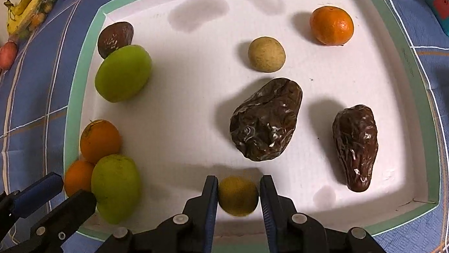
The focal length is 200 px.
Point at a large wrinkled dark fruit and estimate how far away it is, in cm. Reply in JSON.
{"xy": [262, 126], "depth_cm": 10.2}
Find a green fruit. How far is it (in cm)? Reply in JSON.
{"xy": [125, 71], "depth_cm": 12.3}
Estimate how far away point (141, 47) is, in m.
0.132
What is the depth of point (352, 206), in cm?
11.7
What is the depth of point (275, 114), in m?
0.105
